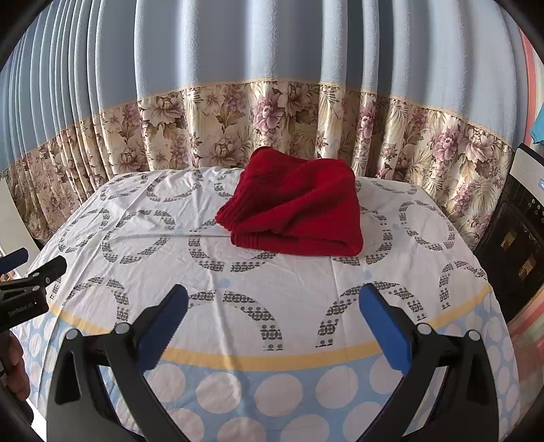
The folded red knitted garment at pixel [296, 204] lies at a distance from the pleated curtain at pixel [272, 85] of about 42.0 cm.
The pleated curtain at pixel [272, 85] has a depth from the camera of 49.8 cm.
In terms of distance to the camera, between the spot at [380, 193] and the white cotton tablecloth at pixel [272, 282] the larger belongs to the spot at [380, 193].
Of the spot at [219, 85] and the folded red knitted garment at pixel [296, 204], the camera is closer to the folded red knitted garment at pixel [296, 204].
